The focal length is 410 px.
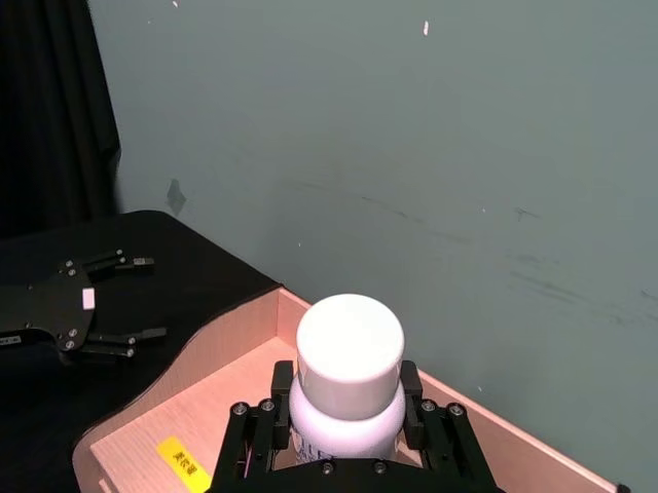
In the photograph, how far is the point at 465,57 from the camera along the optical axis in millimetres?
357

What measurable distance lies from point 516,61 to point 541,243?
0.517 ft

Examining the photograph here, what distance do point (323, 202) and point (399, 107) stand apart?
0.16 m

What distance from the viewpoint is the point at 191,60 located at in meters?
0.62

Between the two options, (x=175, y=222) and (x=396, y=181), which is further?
(x=175, y=222)

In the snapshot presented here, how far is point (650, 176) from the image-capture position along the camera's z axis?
295 millimetres

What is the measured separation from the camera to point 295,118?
516 millimetres

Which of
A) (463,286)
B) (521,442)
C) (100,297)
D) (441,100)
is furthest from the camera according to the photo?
(100,297)

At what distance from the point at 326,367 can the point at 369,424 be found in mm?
27

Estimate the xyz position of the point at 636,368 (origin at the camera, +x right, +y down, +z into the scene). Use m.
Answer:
(0.261, 0.102, 0.337)

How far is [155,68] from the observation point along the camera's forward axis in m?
0.70

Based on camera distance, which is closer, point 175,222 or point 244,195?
point 244,195

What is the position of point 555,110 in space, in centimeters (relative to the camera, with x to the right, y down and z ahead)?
(18.4, -11.0, 32.2)

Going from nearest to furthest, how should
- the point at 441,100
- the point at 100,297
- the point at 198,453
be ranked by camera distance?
the point at 198,453 < the point at 441,100 < the point at 100,297

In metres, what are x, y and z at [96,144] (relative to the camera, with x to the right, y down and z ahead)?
(-0.492, -0.219, 0.858)

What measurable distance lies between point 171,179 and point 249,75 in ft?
1.05

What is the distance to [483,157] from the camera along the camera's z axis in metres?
0.37

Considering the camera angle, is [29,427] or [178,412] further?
[29,427]

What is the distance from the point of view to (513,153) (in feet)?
1.16

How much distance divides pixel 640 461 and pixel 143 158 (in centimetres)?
89.3

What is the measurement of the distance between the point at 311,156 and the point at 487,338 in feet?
0.98

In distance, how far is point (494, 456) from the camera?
0.26 m

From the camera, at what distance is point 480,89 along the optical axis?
0.36 metres
